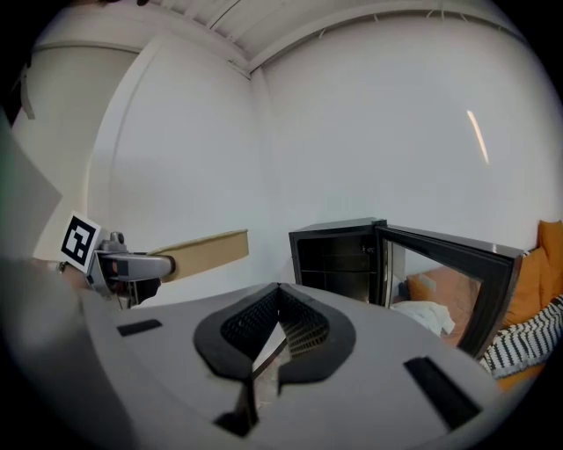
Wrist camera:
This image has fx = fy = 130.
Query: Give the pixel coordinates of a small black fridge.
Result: <339, 259>
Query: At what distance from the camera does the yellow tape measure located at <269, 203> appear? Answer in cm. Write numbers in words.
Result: Not in the image.
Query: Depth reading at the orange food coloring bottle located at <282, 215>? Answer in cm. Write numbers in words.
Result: Not in this picture.
